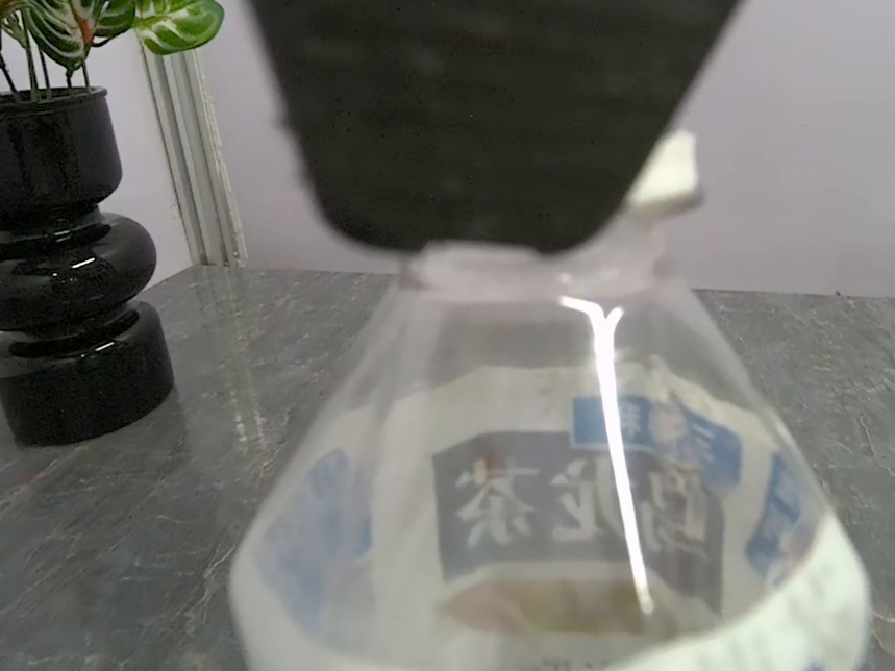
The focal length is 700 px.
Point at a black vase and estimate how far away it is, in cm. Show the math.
Location: (45, 279)
Endpoints: (11, 97), (88, 437)
Size in the image = sqrt((88 - 11)**2 + (437 - 97)**2) = 349 px
Actual size ~ 17.9 cm
Distance from the camera = focal length * actual size / size in the image = 700 * 17.9 / 349 = 35.9 cm
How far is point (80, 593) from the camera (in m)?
0.30
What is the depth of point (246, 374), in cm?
46.8
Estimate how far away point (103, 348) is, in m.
0.40
